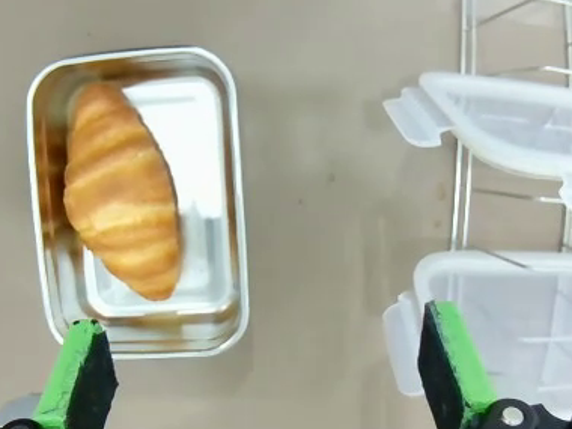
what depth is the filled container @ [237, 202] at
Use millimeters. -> 354 millimeters or so.
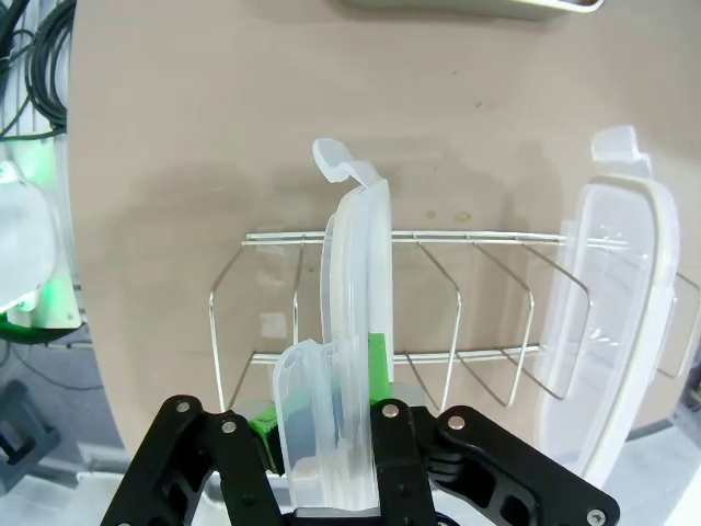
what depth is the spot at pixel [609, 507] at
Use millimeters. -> 64 millimeters or so.
